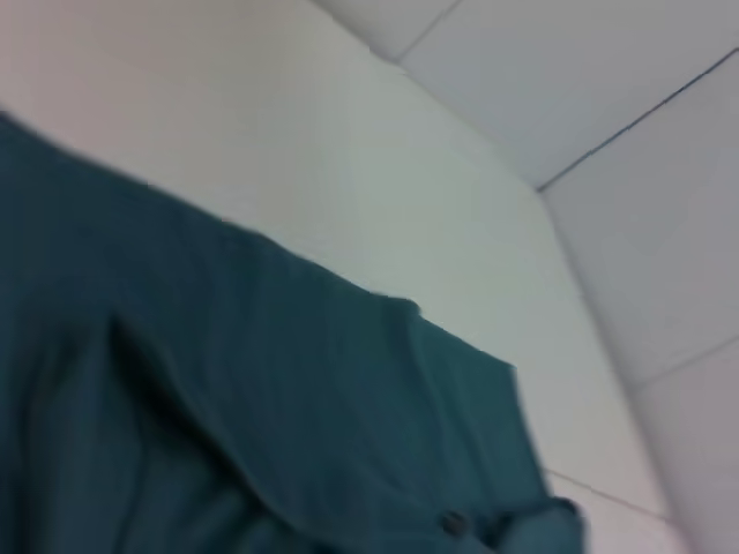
[request] What's the distance to point (38,371) from the camera position?
[reply] 30.0cm.
[request] What's the distance to point (396,511) from the camera position?
[reply] 44.5cm.
[request] What's the distance to point (446,266) from the camera position?
[reply] 75.1cm.
[request] What's the distance to point (198,342) from the camera position?
[reply] 38.2cm.
[request] What's the distance to point (95,272) from the camera position?
[reply] 35.0cm.
